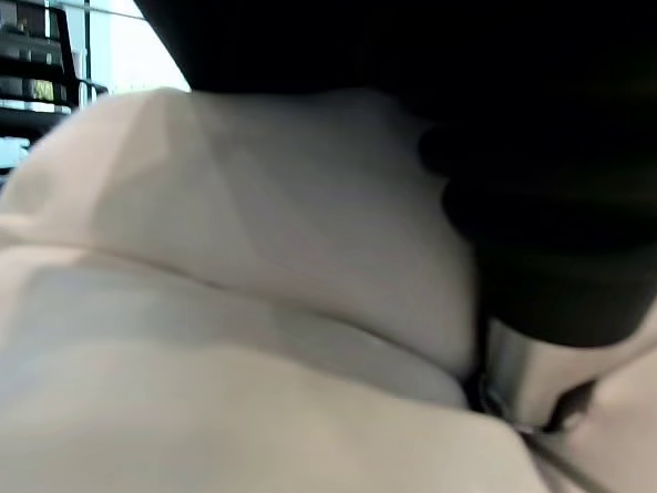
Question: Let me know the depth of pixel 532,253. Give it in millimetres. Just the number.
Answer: 61

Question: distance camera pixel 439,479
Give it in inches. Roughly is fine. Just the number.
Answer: 3

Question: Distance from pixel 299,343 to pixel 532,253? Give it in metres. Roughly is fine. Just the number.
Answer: 0.06

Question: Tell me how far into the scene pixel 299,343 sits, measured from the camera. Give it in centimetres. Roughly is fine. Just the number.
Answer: 9

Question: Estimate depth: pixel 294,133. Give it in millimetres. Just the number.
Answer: 85

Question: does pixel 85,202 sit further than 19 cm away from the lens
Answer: no

